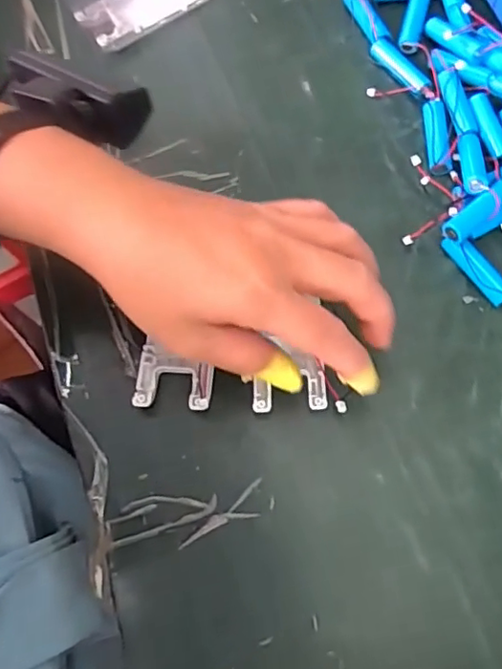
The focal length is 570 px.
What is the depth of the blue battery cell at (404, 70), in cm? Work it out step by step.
Opposite edges: (373, 42), (427, 95)
Real size ≈ 5.3 cm
Size in the image = √((427 - 373)² + (95 - 42)²) = 76 px
Depth = focal length · real size / size in the image = 570 · 5.3 / 76 = 39.8 cm
